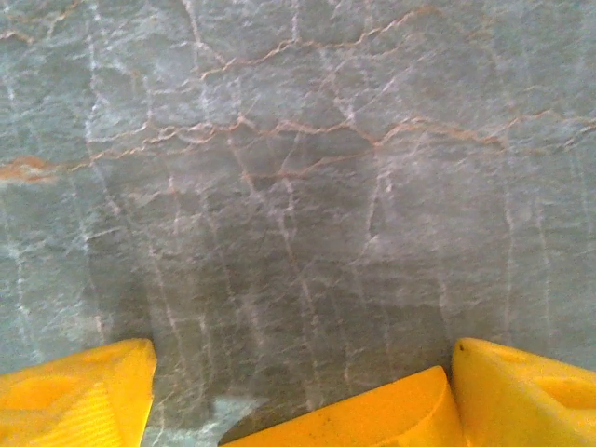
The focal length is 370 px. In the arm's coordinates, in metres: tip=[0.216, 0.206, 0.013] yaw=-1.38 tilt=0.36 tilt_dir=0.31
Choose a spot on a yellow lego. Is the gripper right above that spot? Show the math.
Yellow lego: pixel (345, 417)
Going straight down, the gripper lands at: (303, 357)
Error right in the image ≈ 0.010 m
Error up in the image ≈ -0.013 m
Image right, in the arm's axes = (cos(yaw), sin(yaw)) = (cos(-1.38), sin(-1.38)) = (0.190, -0.982)
Image up, in the arm's axes = (-sin(yaw), cos(yaw)) = (0.982, 0.190)
Move = error right × image right + error up × image up = 0.010 × (0.190, -0.982) + (-0.013) × (0.982, 0.190) = (-0.011, -0.012) m
New position = tip + move = (0.216, 0.206) + (-0.011, -0.012) = (0.205, 0.194) m
Length of the move = √((-0.011)² + (-0.012)²) = 0.016 m
Lined up (within 0.02 m)? 0.016 < 0.02, so yes
